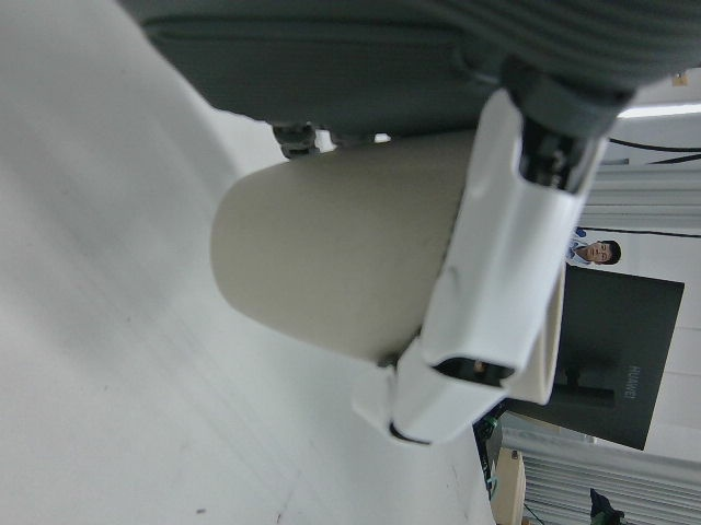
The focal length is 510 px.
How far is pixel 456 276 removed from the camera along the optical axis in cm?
8.3

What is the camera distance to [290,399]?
15.29 inches

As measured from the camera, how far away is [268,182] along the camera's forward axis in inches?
5.65

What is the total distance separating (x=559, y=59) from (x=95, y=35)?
0.23m

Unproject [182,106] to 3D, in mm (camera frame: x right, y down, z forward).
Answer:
(-92, -83, 274)

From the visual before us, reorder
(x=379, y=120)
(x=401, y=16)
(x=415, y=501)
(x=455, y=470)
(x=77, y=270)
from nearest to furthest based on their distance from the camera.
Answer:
(x=401, y=16)
(x=379, y=120)
(x=77, y=270)
(x=415, y=501)
(x=455, y=470)

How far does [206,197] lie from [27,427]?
14.5 cm

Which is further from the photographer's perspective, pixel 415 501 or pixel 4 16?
pixel 415 501

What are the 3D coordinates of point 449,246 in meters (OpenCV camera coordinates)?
(0.017, -0.002, 0.088)

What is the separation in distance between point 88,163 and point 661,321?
0.93 meters

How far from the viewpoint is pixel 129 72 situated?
0.24m

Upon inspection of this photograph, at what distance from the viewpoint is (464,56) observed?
7.4 centimetres

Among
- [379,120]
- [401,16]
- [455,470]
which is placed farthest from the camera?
[455,470]

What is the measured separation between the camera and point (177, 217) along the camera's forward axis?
275mm

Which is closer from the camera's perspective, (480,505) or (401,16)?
(401,16)

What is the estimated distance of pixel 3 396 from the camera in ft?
0.64

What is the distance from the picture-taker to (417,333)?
0.11 metres

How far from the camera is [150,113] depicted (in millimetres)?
254

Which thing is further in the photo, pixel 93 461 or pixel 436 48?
pixel 93 461

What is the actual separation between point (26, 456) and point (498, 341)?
210mm

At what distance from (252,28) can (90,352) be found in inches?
7.91

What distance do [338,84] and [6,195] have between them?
16.9 cm

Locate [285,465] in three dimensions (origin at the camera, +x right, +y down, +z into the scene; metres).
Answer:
(-0.051, 0.156, 0.384)
